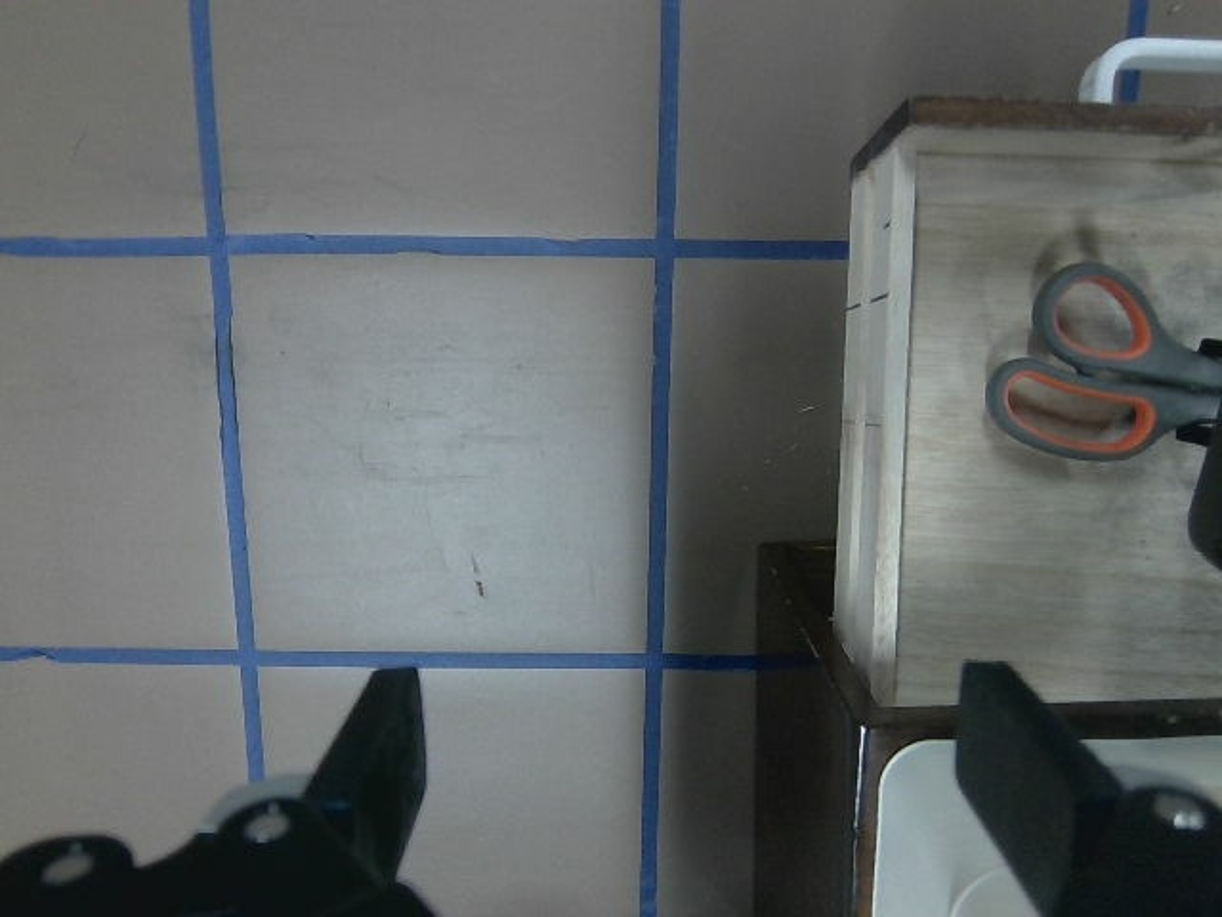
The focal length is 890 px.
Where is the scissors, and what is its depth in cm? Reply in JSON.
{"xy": [1138, 390], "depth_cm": 36.9}
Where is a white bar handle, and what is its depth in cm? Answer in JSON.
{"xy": [1186, 56], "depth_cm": 33.5}
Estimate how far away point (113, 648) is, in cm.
52.3
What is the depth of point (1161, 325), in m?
0.377
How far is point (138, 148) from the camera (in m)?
0.468
